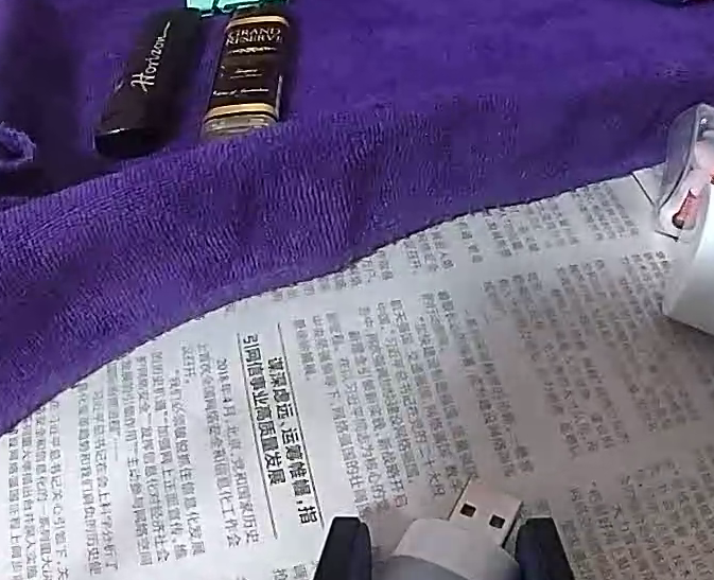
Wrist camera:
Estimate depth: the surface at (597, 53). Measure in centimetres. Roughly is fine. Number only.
22
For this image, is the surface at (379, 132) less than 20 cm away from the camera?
yes
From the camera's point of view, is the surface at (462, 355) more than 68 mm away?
yes
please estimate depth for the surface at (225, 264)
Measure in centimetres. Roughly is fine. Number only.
15
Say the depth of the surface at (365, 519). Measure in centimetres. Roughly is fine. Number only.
13
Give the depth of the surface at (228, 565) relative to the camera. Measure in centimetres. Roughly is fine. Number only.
12
